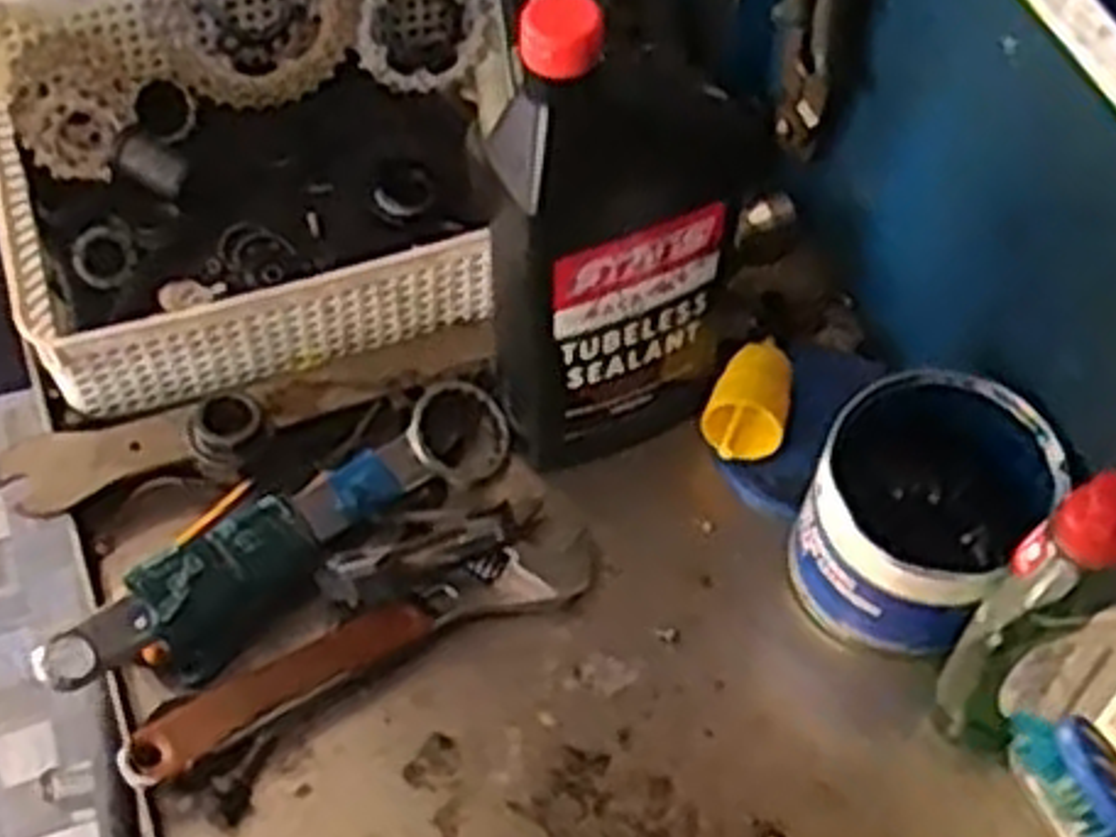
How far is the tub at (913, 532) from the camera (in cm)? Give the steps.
Edge pixels: (1003, 384), (819, 629)
Real size ≈ 14.0 cm
Apparent size = √((1003 − 819)² + (629 − 384)²) = 306 px
Focal length ≈ 1400 px
Distance from the camera = focal length × real size / apparent size = 1400 × 14.0 / 306 = 64.1 cm
